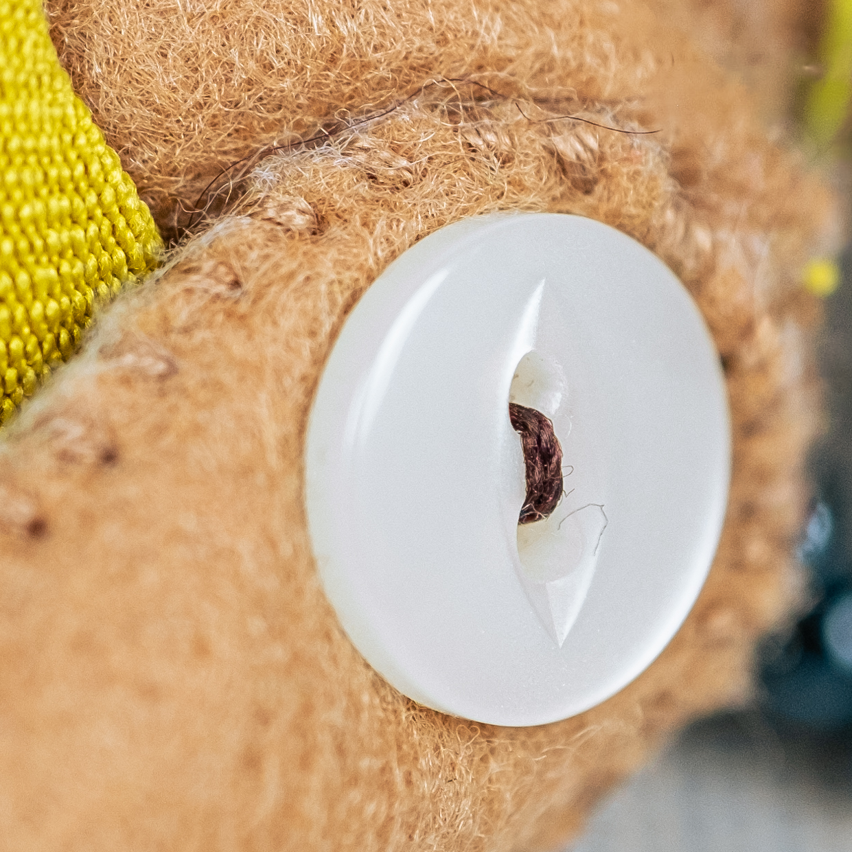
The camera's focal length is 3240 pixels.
Estimate the distance between the camera and the point at (169, 647). A rough figure will do.
Answer:
68 mm
how far away is the point at (259, 325) from the camera in this shot
A rough figure will do.
Answer:
71 mm
Based on this photo, what's the distance between the point at (701, 354) and the white round button seen at (490, 469)? A rough figure will do.
Answer:
7 mm
Give the depth of the white round button relative to the camera. A rough figure will do.
Answer:
72 mm
Say the depth of the point at (367, 609). A rough figure will do.
Answer:
71 mm
Give me the range from the camera to the point at (701, 354). A rough figure will do.
Answer:
76 mm
